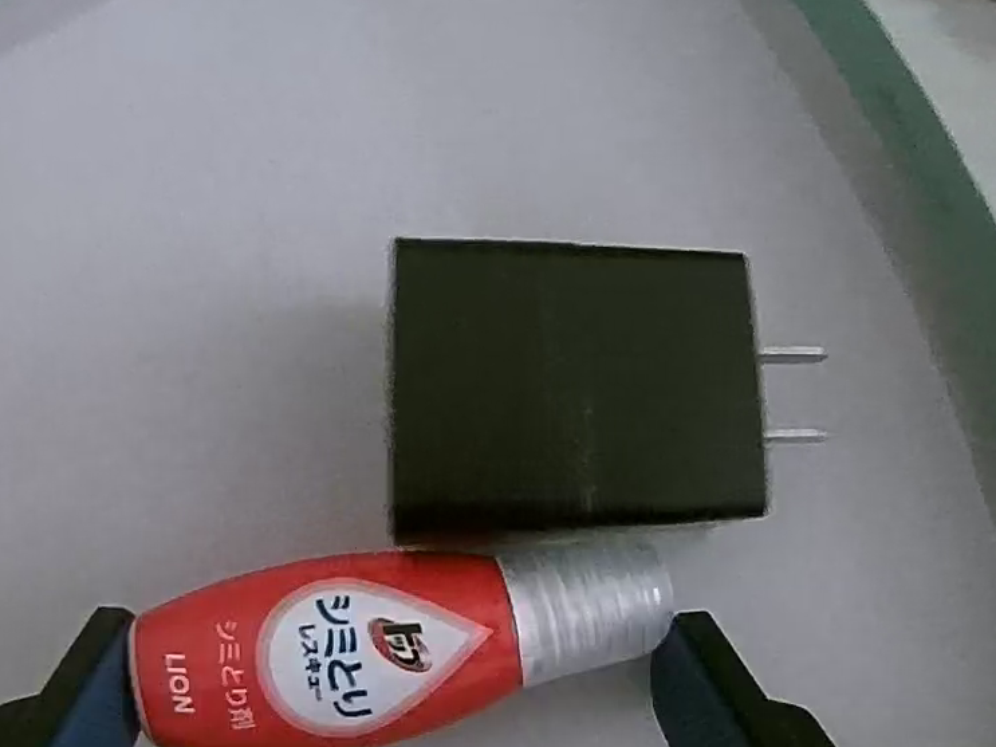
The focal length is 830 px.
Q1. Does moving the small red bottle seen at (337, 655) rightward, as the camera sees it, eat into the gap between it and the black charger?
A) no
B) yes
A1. B

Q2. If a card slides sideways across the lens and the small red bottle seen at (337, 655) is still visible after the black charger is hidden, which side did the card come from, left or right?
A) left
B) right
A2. B

